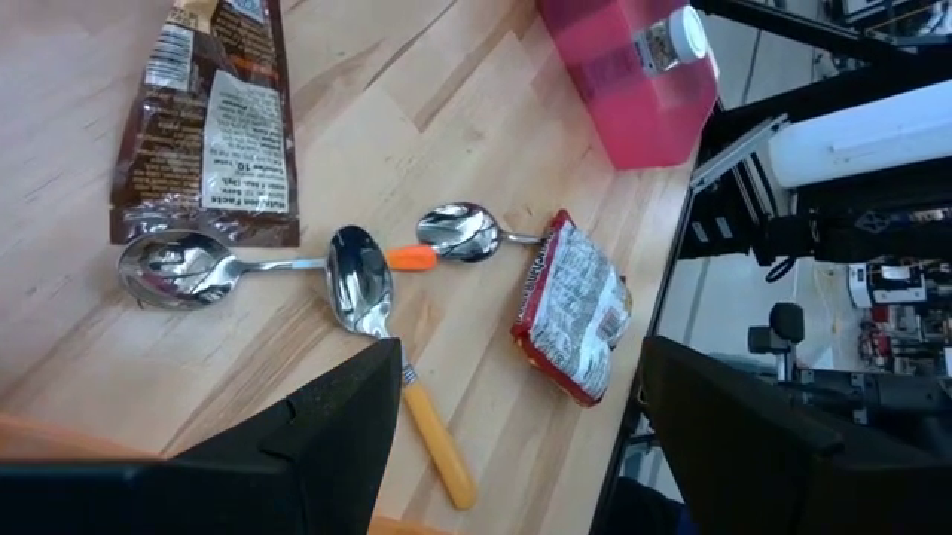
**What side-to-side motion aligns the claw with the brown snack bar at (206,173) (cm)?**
13.5 centimetres left

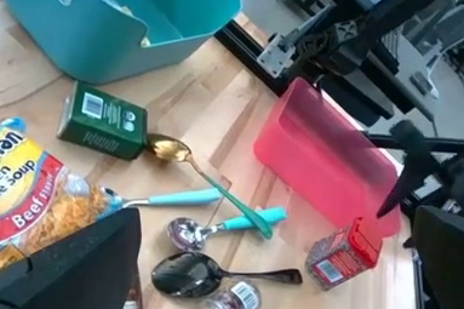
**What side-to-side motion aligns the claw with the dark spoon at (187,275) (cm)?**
6.5 centimetres left

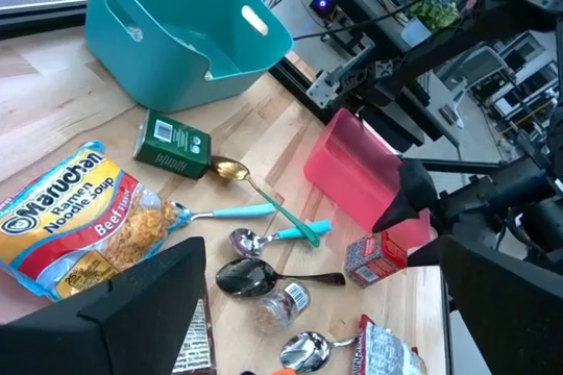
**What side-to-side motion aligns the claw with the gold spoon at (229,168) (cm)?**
9.5 centimetres left

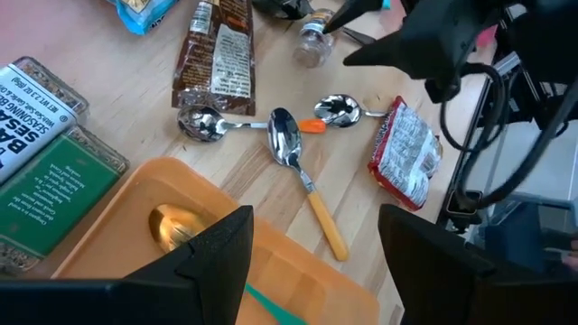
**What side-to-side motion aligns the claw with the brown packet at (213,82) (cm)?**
8.3 centimetres left

